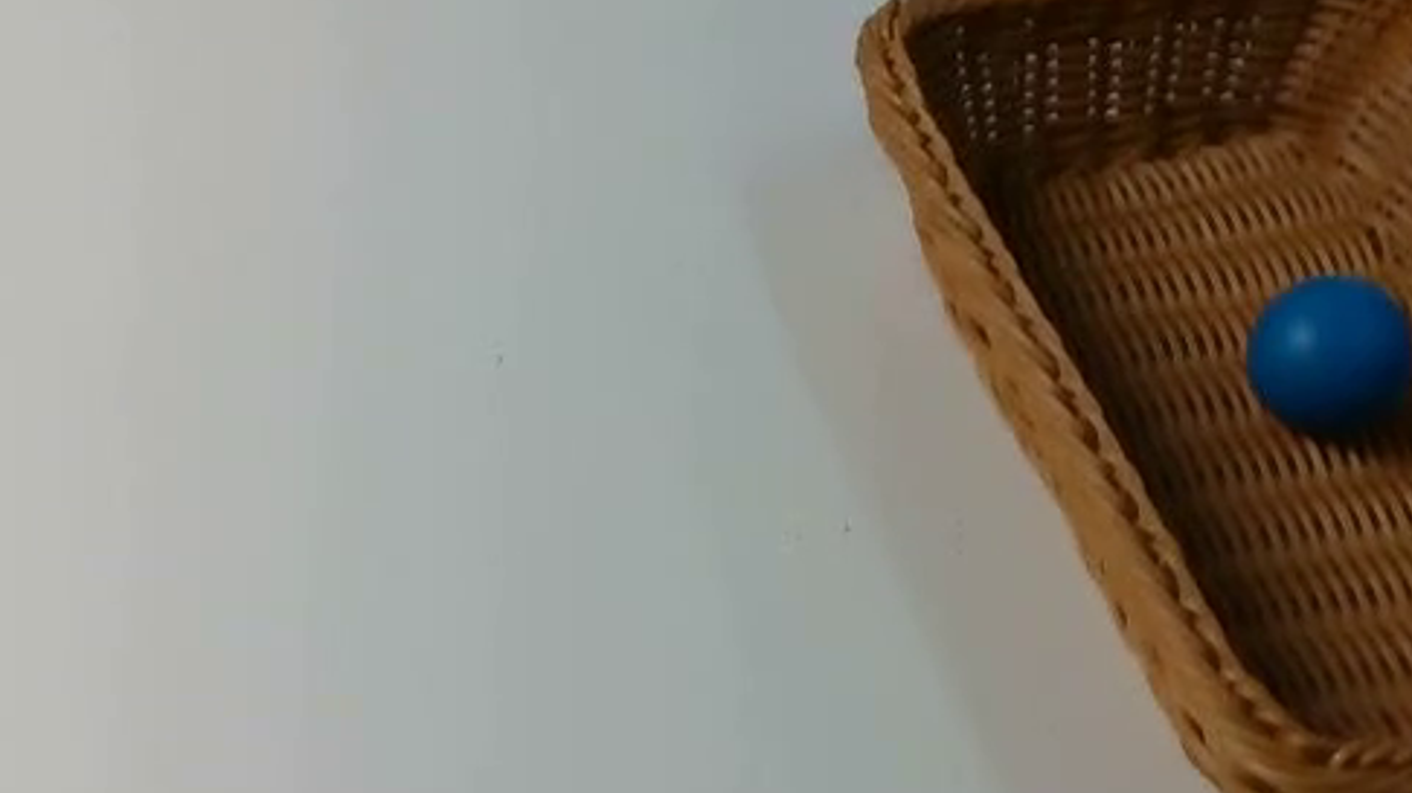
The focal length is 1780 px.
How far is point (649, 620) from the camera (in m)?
0.489
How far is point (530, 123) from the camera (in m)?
0.620
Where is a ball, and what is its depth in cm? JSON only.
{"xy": [1332, 352], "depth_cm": 50.1}
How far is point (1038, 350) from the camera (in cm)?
47.0
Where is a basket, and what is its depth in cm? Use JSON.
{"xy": [992, 294], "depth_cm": 48.7}
